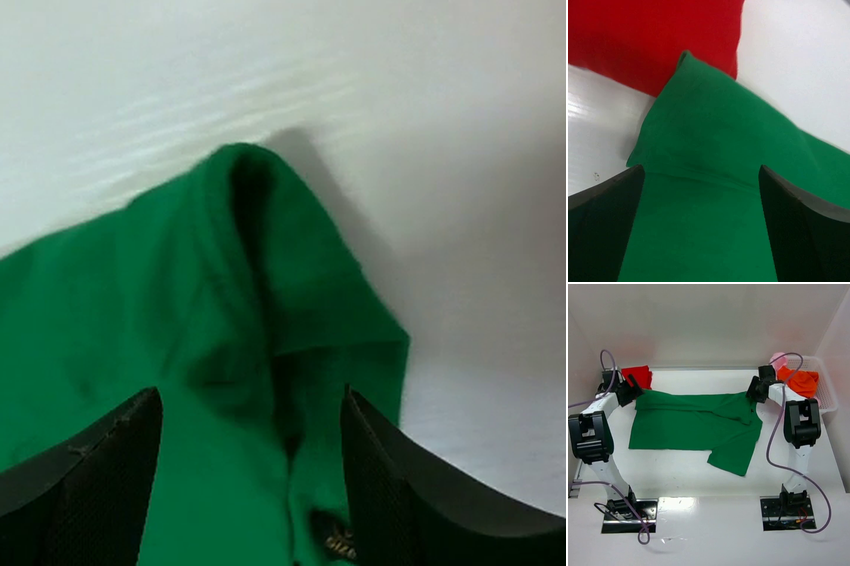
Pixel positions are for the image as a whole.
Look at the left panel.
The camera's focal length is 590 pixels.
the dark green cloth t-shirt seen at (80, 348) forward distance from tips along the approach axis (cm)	3.2
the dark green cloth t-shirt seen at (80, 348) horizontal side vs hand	left
